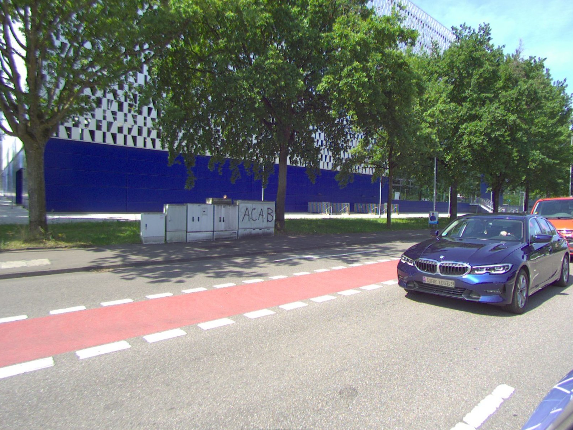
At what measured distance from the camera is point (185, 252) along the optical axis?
446 inches

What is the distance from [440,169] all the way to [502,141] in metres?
5.47

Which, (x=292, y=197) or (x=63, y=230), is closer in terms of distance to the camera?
(x=63, y=230)

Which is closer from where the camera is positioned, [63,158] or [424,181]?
[63,158]

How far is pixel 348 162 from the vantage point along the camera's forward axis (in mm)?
24778

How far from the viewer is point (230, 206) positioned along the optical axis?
14964 mm

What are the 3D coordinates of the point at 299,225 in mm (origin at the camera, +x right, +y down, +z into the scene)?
(796, 614, 22078)

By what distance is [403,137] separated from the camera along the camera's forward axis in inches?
766

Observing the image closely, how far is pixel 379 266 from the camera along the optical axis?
9.51 m

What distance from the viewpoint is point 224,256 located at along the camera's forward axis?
11284mm

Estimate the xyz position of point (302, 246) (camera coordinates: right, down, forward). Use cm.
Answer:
(62, 116, 1375)

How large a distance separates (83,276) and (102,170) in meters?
19.7

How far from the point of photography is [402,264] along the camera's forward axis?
20.1 feet

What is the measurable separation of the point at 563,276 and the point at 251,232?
11.2 m

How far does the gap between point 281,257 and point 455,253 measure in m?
6.59

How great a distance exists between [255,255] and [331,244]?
13.4ft

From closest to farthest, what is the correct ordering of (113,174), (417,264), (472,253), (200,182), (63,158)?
(472,253), (417,264), (63,158), (113,174), (200,182)

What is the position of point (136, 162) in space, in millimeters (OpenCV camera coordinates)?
(-11291, -3785, 26551)

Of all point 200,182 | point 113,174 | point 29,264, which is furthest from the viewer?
point 200,182

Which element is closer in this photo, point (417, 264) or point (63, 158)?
point (417, 264)

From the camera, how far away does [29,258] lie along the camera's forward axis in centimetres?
936

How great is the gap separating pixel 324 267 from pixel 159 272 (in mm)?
4078

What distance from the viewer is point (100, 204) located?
25.0 metres
